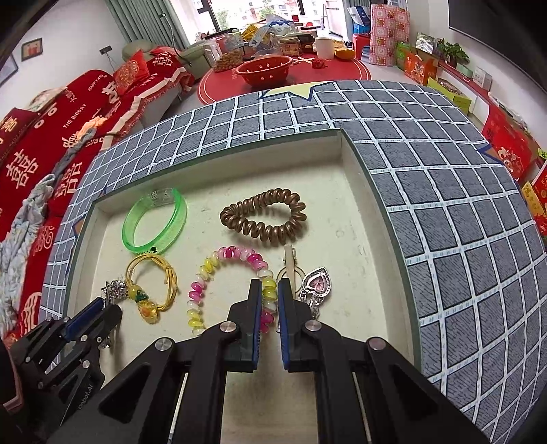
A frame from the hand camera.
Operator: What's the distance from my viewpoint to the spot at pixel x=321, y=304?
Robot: 12.3 centimeters
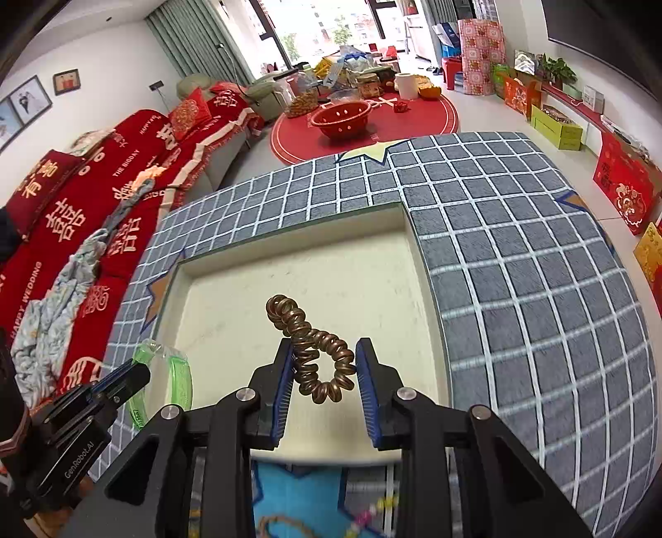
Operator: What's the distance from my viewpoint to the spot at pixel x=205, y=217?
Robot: 41.9 centimeters
